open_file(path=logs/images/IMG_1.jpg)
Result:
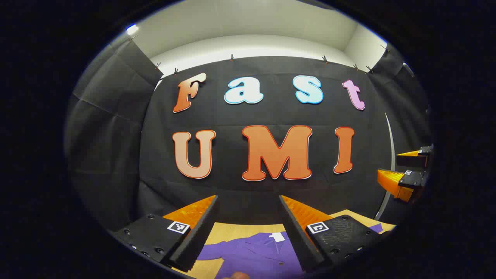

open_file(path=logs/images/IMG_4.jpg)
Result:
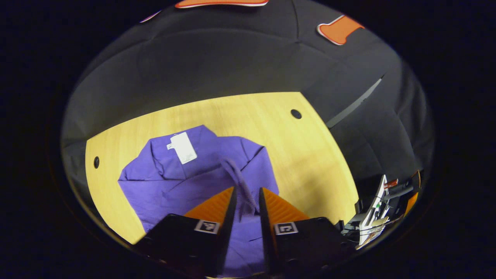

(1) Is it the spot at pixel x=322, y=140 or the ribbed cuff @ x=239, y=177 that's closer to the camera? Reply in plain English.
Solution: Checking the spot at pixel x=322, y=140 against the ribbed cuff @ x=239, y=177, the one with less depth is the ribbed cuff @ x=239, y=177.
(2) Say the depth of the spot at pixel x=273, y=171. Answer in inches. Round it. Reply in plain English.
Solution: In camera coordinates, the spot at pixel x=273, y=171 has a depth of 15 inches.
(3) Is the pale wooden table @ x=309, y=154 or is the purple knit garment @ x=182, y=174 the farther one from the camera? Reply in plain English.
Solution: Comparing the purple knit garment @ x=182, y=174 and the pale wooden table @ x=309, y=154, the more distant object is the pale wooden table.
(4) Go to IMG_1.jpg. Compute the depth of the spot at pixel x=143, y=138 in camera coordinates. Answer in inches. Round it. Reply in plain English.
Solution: The camera sees the spot at pixel x=143, y=138 at a depth of 29 inches.
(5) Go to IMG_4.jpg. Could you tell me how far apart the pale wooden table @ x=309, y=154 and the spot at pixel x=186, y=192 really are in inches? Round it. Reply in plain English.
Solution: A straight line from the pale wooden table @ x=309, y=154 to the spot at pixel x=186, y=192 would be 17 inches long.
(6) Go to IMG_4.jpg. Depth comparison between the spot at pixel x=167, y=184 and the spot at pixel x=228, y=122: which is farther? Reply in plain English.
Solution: Measured from the camera, the farther of the spot at pixel x=167, y=184 and the spot at pixel x=228, y=122 is the spot at pixel x=228, y=122.
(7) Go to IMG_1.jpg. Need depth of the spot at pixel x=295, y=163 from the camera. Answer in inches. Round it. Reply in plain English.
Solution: From the lens, the spot at pixel x=295, y=163 is about 24 inches away.
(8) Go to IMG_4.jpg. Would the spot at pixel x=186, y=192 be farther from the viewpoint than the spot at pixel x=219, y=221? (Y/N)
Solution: Y
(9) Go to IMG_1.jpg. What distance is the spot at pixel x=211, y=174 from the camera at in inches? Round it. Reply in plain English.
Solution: The camera depth at the spot at pixel x=211, y=174 is 26 inches.
